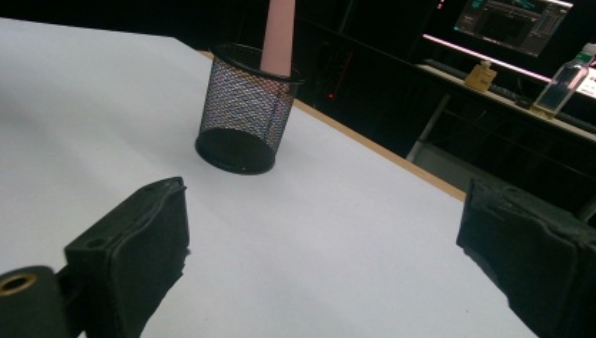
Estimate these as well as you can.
The scene depth at the pink handle @ <278, 34> is 27 centimeters.
Of the point at <358, 231> and the point at <538, 287>, the one farther from the camera is the point at <358, 231>.
The point at <417, 226> has a depth from the camera of 32 centimeters.
Measured from the camera, the point at <414, 216> is 33 centimeters away.
The scene depth at the point at <364, 113> is 182 centimeters.
